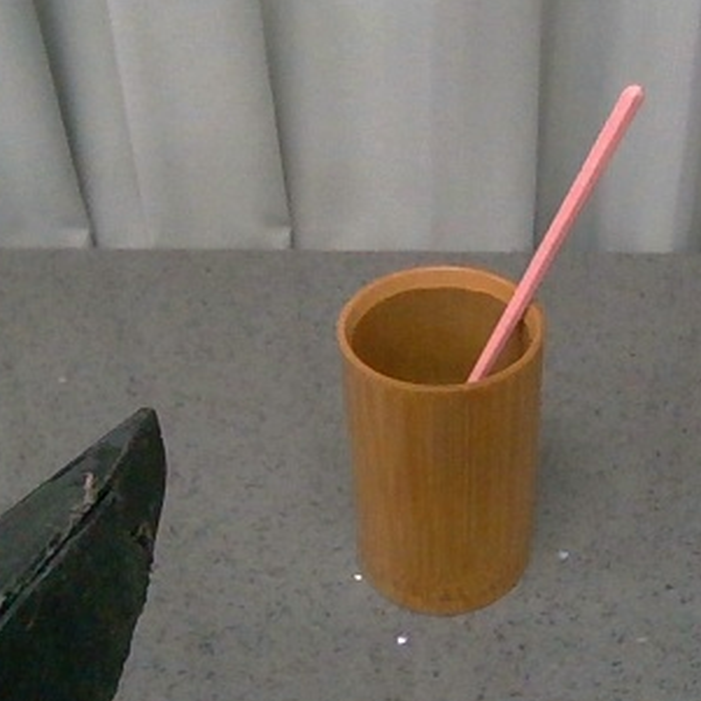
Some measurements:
Question: Width of the cup at pixel (441, 445) greater than 0.06 metres? Return a boolean.
Answer: true

Question: How long is the cup at pixel (441, 445) in reality?
Answer: 0.149 metres

